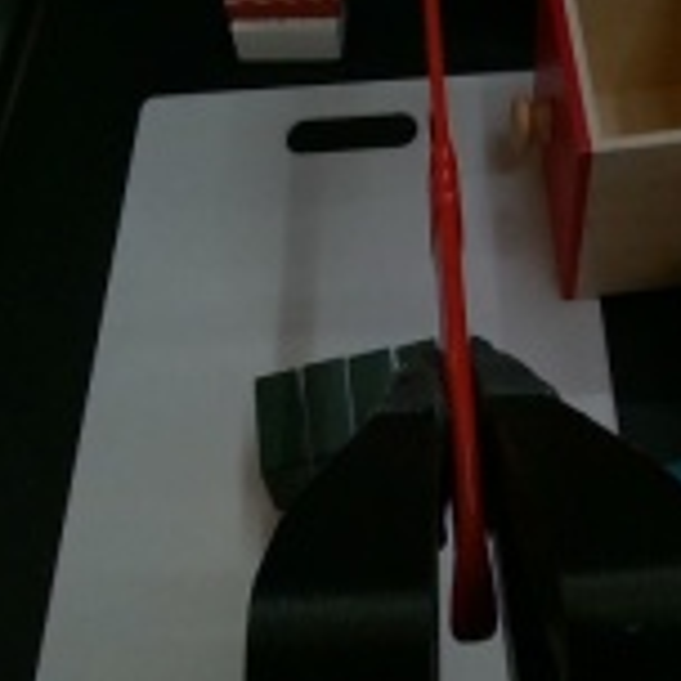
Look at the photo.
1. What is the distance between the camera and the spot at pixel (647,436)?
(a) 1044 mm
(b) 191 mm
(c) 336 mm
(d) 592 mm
c
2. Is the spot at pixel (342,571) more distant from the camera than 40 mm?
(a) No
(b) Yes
b
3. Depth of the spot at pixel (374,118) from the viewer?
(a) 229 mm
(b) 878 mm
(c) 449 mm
c
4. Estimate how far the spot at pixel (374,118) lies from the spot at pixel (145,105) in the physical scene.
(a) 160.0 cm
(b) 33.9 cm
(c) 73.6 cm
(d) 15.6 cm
d
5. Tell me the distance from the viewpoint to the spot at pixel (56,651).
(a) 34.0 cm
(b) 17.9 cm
a
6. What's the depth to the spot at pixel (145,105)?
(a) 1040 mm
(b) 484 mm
b
